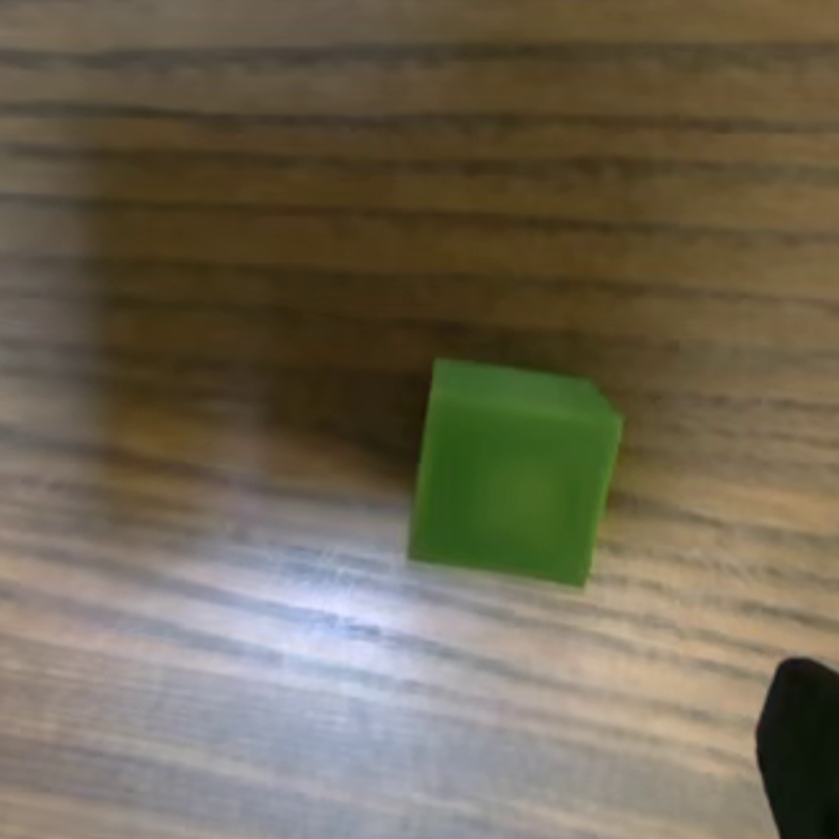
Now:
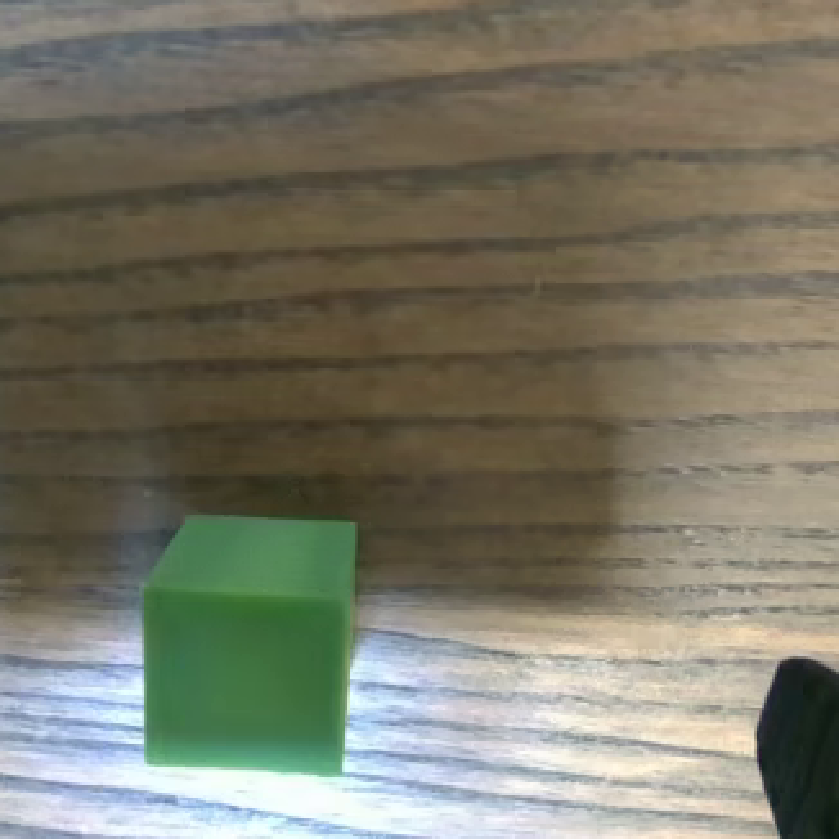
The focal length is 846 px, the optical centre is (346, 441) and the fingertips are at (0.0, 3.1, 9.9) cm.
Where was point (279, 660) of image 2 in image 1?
[552, 475]
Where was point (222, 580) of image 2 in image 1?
[497, 399]
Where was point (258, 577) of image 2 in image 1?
[528, 407]
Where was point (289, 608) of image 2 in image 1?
[566, 429]
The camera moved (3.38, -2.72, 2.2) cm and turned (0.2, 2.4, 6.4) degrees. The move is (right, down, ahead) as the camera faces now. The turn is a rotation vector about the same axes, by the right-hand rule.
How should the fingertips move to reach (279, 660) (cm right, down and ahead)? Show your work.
Match in image 1: (552, 475)
Lens distortion: small
Without the rotation = (552, 475) rotated by (-0.2, -2.4, -6.4) degrees = (518, 457)
Shift in x = 518 - 279 = 239 px
Pixels from centre = 518 - 346 = 172 px
Depth = (focal length * move right - pixels from centre * move ahead) / shift = (846 * 3.38 - 172 * 2.2) / 239 = (2859.48 - 378.4) / 239 = 2481.08 / 239 = 10.4 cm
Right of the camera = (x - centre x) * depth / focal length = (279 - 346) * 10.4 / 846 = -0.8 cm
Down from the camera = (y - centre y) * depth / focal length = (660 - 441) * 10.4 / 846 = 2.7 cm
Offset = (right, down, depth) - fingertips = (-0.8, 2.7, 10.4) - (0.0, 3.1, 9.9) = (-0.8, -0.4, 0.5) cm
Is that point where the fingertips would close? maybe
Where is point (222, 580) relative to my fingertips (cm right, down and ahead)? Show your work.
Match in image 1: (497, 399)
Lens distortion: small
Without the rotation = (497, 399) rotated by (-0.2, -2.4, -6.4) degrees = (455, 388)
Shift in x = 455 - 222 = 233 px
Pixels from centre = 455 - 346 = 109 px
Depth = (focal length * move right - pixels from centre * move ahead) / shift = (846 * 3.38 - 109 * 2.2) / 233 = (2859.48 - 239.8) / 233 = 2619.68 / 233 = 11.2 cm
Right of the camera = (x - centre x) * depth / focal length = (222 - 346) * 11.2 / 846 = -1.6 cm
Down from the camera = (y - centre y) * depth / focal length = (580 - 441) * 11.2 / 846 = 1.8 cm
Offset = (right, down, depth) - fingertips = (-1.6, 1.8, 11.2) - (0.0, 3.1, 9.9) = (-1.6, -1.3, 1.3) cm
Is that point where the fingertips would close? no
